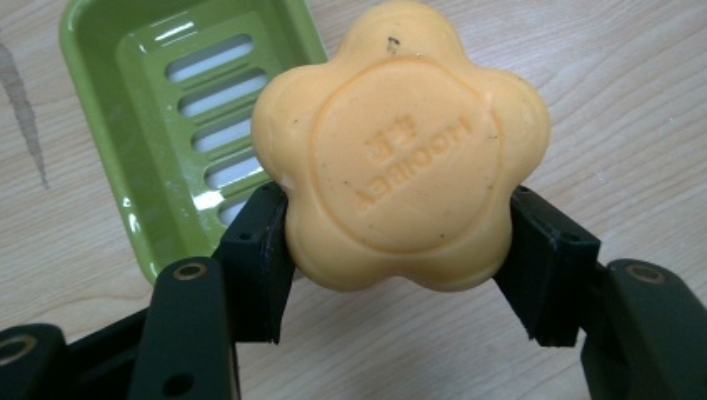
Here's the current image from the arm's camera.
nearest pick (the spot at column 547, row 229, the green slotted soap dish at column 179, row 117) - the spot at column 547, row 229
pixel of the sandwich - no sandwich visible
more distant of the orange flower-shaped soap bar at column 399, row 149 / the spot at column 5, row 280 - the spot at column 5, row 280
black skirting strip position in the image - black skirting strip not visible
